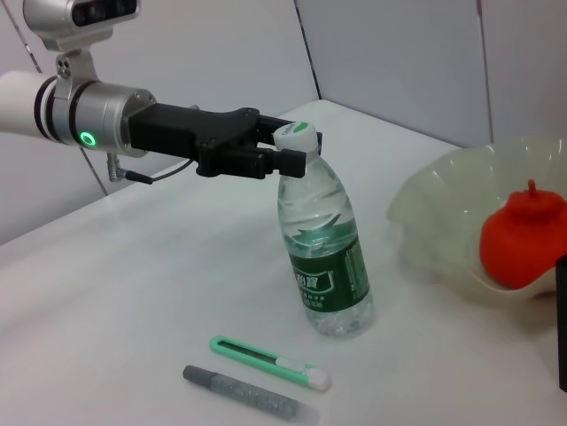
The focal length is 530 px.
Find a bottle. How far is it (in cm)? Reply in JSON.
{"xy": [317, 224], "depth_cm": 40.1}
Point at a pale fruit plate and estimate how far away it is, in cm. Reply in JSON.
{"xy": [441, 206], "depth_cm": 53.1}
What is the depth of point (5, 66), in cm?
73.0
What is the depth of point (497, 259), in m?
0.437
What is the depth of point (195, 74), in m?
0.839
